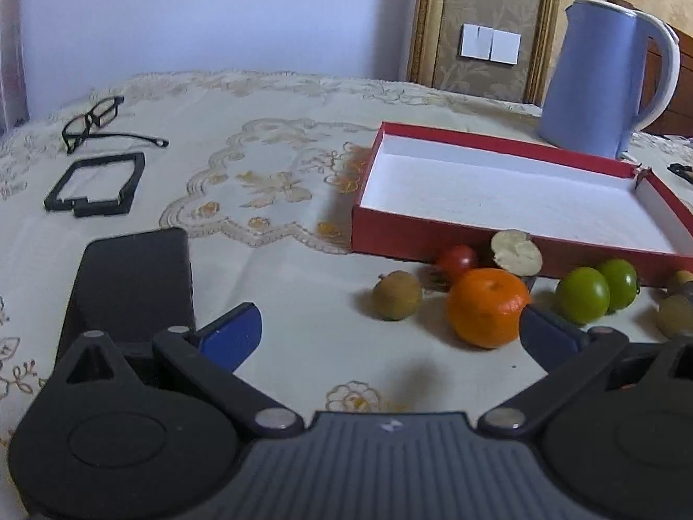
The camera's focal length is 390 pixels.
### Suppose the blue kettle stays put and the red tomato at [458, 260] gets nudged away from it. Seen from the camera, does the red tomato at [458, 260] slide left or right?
left

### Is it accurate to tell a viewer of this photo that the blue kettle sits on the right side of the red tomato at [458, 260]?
yes

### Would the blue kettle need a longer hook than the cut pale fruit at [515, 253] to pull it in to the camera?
yes

